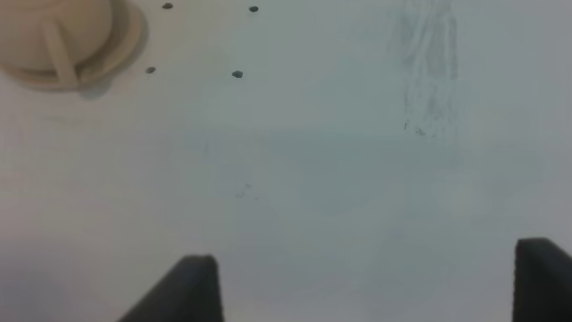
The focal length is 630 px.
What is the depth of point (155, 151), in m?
0.438
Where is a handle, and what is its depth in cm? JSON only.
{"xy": [53, 34], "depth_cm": 43.3}
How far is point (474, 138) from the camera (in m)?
0.436
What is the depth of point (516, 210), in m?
0.400
